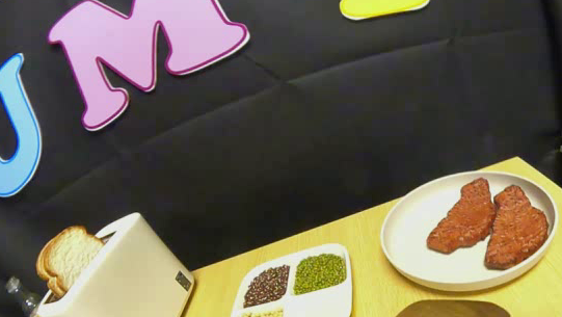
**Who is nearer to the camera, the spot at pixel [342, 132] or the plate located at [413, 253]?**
plate located at [413, 253]

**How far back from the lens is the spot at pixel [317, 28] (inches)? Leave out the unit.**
21.2

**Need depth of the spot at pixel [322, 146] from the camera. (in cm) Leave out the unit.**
59.9

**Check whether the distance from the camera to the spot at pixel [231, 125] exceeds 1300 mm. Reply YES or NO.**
NO.

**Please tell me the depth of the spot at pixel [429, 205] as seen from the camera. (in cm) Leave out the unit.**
40.0

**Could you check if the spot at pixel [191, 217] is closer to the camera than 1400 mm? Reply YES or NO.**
YES.

